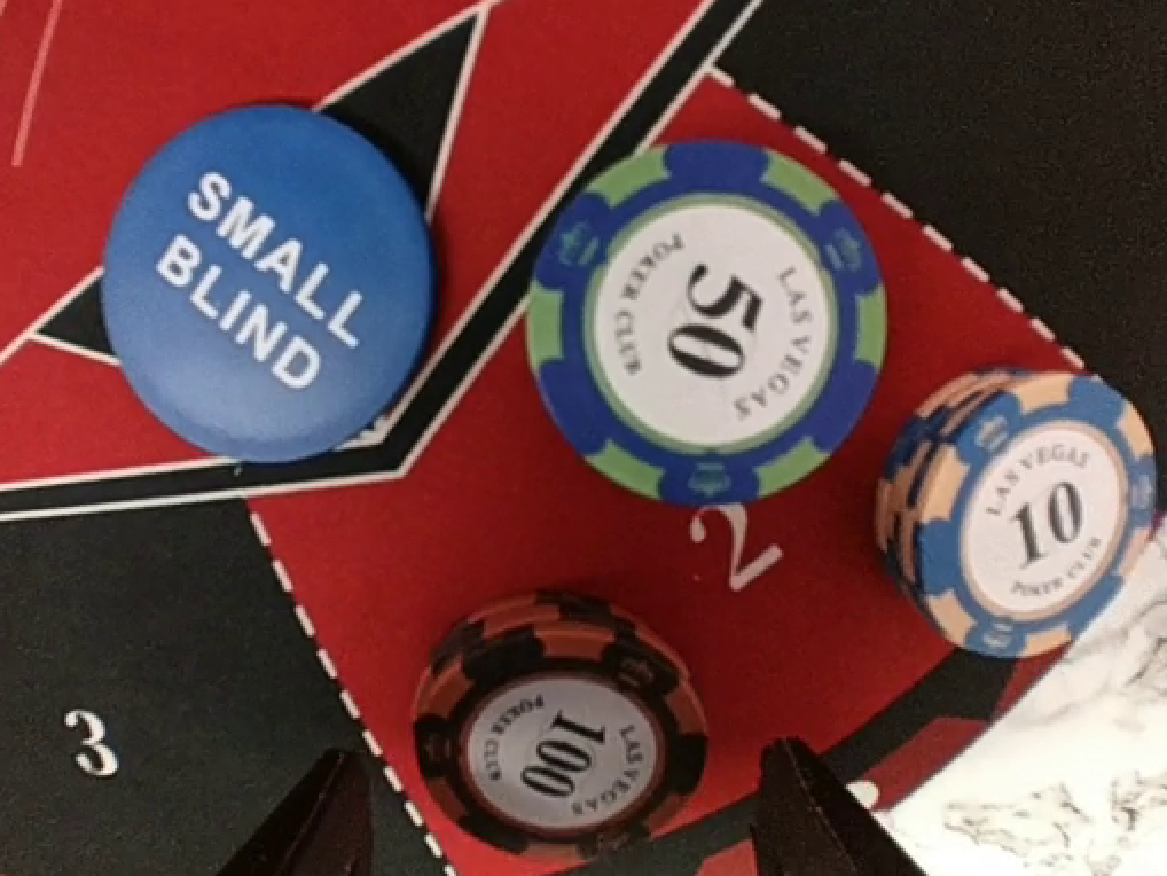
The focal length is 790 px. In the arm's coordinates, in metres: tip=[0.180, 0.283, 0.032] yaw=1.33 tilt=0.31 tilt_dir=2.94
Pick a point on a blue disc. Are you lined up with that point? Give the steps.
Blue disc: pixel (267, 278)
Going straight down, the gripper lands at: (565, 764)
Offset right in the picture: about -0.039 m
Offset up in the picture: about 0.066 m
Picture right, in the arm's axes = (cos(yaw), sin(yaw)) = (cos(1.33), sin(1.33)) = (0.238, 0.971)
Picture up, in the arm's axes = (-sin(yaw), cos(yaw)) = (-0.971, 0.238)
Move = offset right * picture right + offset up * picture up = -0.039 * (0.238, 0.971) + 0.066 * (-0.971, 0.238) = (-0.073, -0.022) m
Target = tip + move = (0.180, 0.283) + (-0.073, -0.022) = (0.107, 0.261) m
Distance to move = sqrt((-0.073)^2 + (-0.022)^2) = 0.076 m
Lined up (within 0.02 m)? 0.076 >= 0.02, so no
